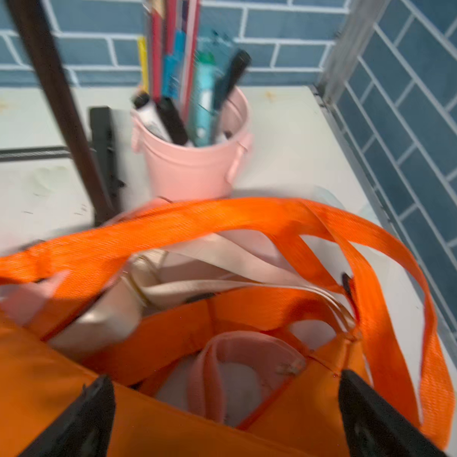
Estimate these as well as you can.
Relative to where the hand is now, is the coarse woven strap at [92, 253] left or right?
left
What's the approach-axis offset to the coarse woven strap at [92, 253] from the fingertips in cm? Just the number.
12
